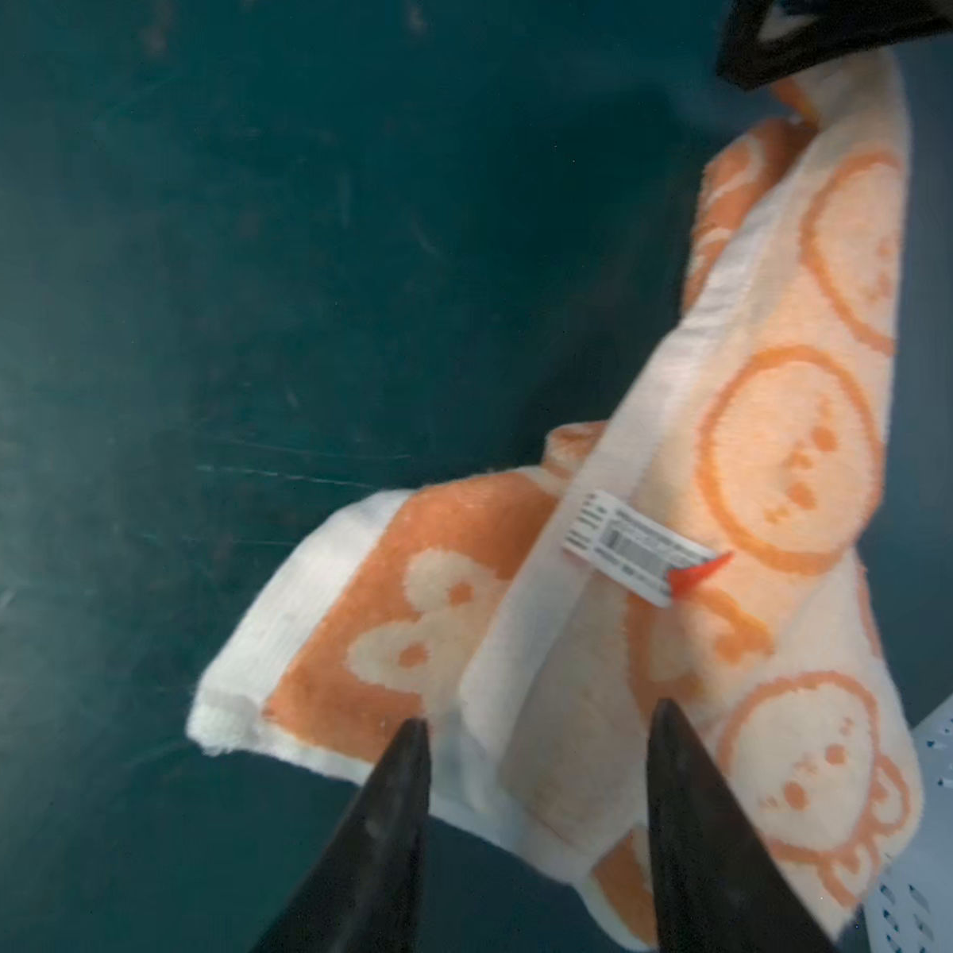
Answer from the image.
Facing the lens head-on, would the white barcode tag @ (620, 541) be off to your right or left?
left
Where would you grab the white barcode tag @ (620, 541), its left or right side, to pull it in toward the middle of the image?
left
